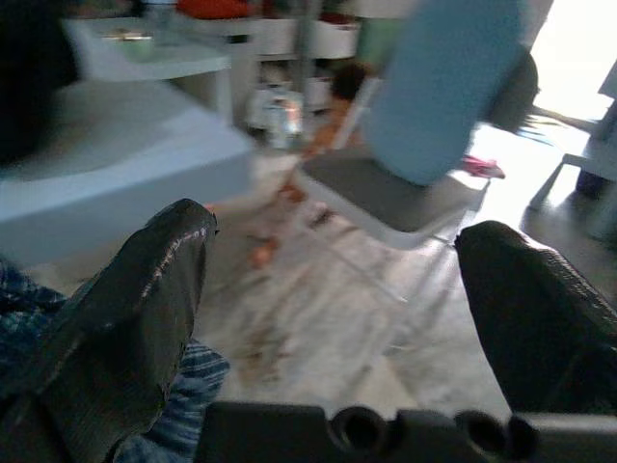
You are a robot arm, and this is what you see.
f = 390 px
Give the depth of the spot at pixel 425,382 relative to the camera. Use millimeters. Depth: 924 millimeters.
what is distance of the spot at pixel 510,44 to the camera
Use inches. 30.7 inches.
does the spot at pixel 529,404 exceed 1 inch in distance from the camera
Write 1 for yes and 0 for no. 1
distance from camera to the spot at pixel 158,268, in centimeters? 6.8 centimeters.
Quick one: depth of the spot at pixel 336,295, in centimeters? That's 110.6 centimeters.
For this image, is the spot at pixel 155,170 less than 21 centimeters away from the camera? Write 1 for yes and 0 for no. 0
